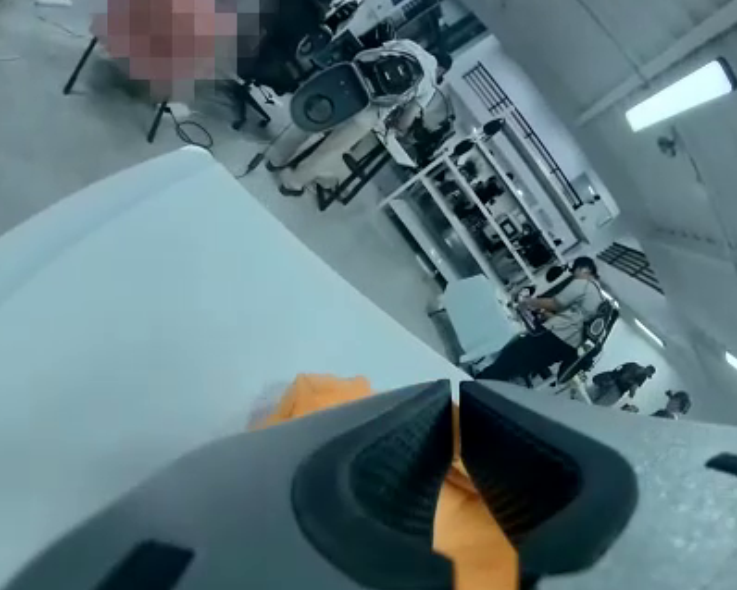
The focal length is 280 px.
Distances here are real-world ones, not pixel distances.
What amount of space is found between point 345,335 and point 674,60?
7.938 feet

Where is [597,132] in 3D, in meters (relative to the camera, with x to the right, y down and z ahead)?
(2.736, -1.991, 2.319)

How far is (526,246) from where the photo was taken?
9.330 feet

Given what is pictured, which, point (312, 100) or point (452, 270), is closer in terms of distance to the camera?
point (312, 100)

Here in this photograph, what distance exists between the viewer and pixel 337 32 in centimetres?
132.8

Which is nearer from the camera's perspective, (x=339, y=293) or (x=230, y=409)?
(x=230, y=409)

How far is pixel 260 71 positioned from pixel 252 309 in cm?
194.1

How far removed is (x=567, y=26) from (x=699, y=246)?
2731 millimetres

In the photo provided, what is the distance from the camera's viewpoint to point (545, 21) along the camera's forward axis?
5.477 feet

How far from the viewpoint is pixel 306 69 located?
1565 mm

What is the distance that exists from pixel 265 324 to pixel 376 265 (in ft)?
6.957

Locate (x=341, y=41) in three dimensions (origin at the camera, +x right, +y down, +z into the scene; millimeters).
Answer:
(-694, -4046, 3578)

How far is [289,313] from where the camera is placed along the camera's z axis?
333 millimetres

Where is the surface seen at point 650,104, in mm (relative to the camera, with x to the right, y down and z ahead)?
(1890, -1302, 1015)

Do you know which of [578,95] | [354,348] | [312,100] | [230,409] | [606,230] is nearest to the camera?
[230,409]

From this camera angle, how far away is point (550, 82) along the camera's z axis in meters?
2.421

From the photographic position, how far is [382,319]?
1.557 ft

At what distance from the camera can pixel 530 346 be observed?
1.973m

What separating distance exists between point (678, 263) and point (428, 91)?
3854mm

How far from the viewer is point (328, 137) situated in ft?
5.392

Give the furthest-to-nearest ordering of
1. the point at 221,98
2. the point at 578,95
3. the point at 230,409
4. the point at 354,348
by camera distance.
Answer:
the point at 578,95 → the point at 221,98 → the point at 354,348 → the point at 230,409

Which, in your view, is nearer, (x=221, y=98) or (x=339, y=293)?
(x=339, y=293)

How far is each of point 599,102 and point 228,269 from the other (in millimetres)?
3434
